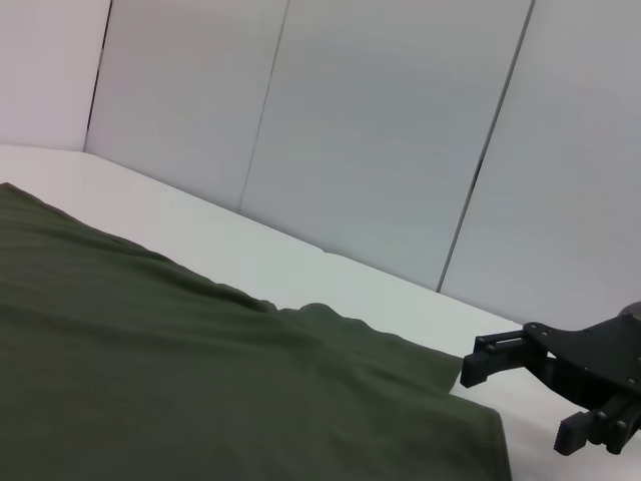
Input: Under 20 centimeters from the camera, the shirt at x=200, y=370?
1. No
2. Yes
Output: 1. No
Input: The point at x=291, y=238 vs the point at x=538, y=306, which is nearer the lens?
1. the point at x=538, y=306
2. the point at x=291, y=238
Output: 1. the point at x=538, y=306
Input: Less than 79 centimeters from the camera: is that where the point at x=225, y=338 is?
1. No
2. Yes
Output: 2. Yes
Input: From where this photo was taken, how far away is the point at x=543, y=228?
1. 39.8 centimeters
2. 79.3 centimeters
Output: 2. 79.3 centimeters
Input: Where along the depth axis is the point at x=423, y=334, counting from the camera?
1. 115.8 centimeters
2. 21.7 centimeters
3. 66.2 centimeters
4. 37.9 centimeters
Output: 3. 66.2 centimeters
Input: Quick one: depth of the point at x=22, y=218?
1. 42.1 centimeters
2. 67.8 centimeters
Output: 2. 67.8 centimeters
Input: In this picture, how far from the camera is the point at x=29, y=235?
1. 63.6 centimeters
2. 131.6 centimeters
3. 272.3 centimeters
4. 30.7 centimeters
Output: 1. 63.6 centimeters
